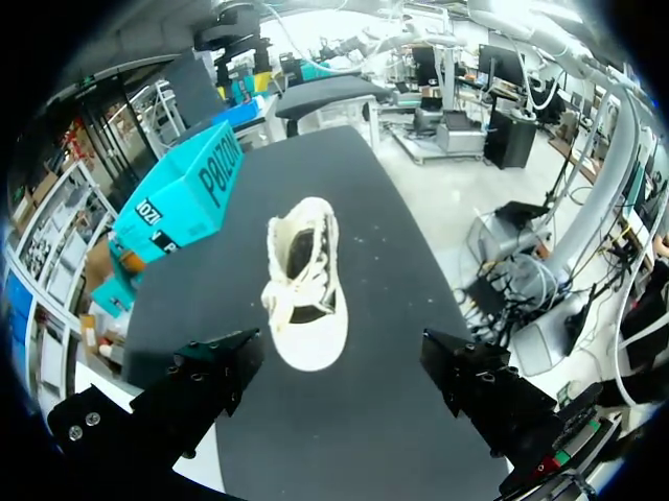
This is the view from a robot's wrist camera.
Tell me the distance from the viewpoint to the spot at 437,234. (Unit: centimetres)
Looks like 126.1 cm.
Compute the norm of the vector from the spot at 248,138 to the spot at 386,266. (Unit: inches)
About 70.0 in.
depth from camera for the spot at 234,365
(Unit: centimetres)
It's roughly 7.4 cm from the lens.
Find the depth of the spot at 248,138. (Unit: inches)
It's 60.1 in away.
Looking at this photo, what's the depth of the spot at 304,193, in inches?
Approximately 18.2 in.
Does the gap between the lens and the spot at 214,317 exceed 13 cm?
Yes
